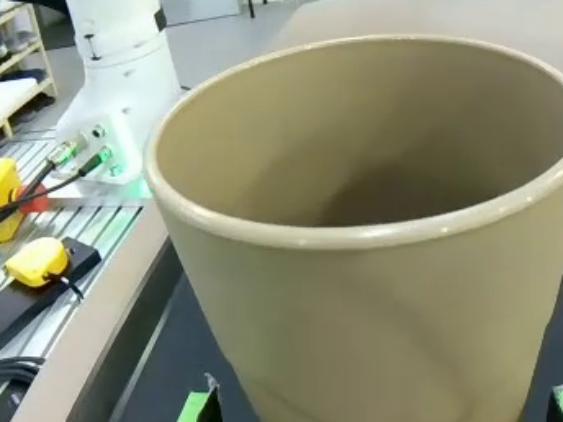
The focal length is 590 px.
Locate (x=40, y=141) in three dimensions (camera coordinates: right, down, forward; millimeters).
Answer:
(-395, -114, 916)

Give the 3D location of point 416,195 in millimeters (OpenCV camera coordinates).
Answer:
(37, -4, 163)

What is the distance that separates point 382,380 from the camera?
95 mm

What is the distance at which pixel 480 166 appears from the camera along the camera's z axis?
0.145 metres

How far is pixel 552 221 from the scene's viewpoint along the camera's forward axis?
0.085 metres

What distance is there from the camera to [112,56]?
0.663 metres

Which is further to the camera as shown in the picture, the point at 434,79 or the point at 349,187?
the point at 349,187

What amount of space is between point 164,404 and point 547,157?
206 millimetres

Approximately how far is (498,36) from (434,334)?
1.890 feet

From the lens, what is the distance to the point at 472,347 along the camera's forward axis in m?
0.093

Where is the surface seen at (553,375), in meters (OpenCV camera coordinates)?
(0.116, 0.071, 0.231)

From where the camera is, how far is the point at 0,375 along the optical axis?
481 millimetres

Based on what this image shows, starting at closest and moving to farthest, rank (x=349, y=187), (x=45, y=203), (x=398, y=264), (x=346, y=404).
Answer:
(x=398, y=264) → (x=346, y=404) → (x=349, y=187) → (x=45, y=203)

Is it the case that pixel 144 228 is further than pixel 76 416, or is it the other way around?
pixel 144 228

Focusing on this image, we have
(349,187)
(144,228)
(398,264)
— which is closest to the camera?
(398,264)

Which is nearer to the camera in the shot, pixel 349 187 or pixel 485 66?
pixel 485 66

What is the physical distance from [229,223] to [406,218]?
0.092 metres

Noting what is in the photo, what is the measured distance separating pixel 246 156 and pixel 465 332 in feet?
0.250

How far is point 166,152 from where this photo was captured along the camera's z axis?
11.8 cm

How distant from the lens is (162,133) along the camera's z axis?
0.119 metres

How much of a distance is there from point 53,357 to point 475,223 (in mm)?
282

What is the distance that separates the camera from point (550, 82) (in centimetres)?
11.4

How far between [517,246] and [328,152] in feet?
0.271
